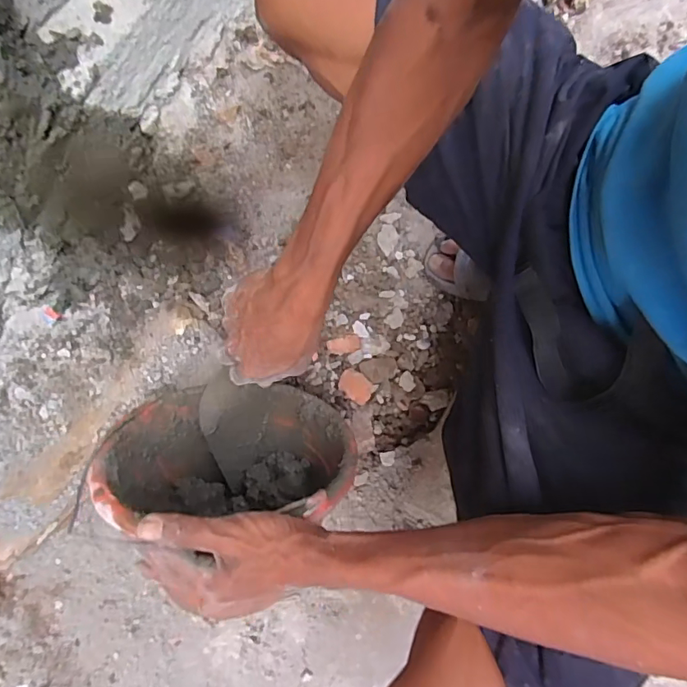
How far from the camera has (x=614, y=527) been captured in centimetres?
27.3

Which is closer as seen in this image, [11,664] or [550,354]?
[550,354]

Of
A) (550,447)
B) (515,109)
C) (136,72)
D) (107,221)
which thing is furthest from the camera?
(107,221)

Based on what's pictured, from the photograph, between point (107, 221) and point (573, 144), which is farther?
point (107, 221)

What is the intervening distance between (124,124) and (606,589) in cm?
68.0

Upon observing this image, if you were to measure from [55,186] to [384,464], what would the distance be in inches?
20.87

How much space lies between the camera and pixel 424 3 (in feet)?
0.942

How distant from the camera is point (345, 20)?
17.55 inches

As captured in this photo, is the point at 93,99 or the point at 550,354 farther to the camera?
the point at 93,99

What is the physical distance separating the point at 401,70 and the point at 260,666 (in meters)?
0.648

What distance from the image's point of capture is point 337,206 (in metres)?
0.353

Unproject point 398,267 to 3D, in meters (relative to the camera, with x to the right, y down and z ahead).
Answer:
(0.080, -0.109, 0.700)

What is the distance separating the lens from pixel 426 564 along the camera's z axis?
12.38 inches

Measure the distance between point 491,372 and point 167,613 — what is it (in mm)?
492

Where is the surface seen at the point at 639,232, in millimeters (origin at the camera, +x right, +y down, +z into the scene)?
(201, -75, 330)

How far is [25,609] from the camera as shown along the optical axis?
1.849 ft

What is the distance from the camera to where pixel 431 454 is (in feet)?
2.095

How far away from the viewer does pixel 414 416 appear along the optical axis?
26.24 inches

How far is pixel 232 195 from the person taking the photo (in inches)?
27.34

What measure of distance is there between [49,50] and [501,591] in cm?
65.9

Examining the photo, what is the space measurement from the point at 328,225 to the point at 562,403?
22.7 cm

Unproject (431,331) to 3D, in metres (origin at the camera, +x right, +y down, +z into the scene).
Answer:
(0.125, -0.017, 0.694)

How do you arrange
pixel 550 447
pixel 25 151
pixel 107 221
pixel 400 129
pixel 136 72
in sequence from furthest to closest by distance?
pixel 107 221 > pixel 136 72 > pixel 25 151 > pixel 550 447 > pixel 400 129
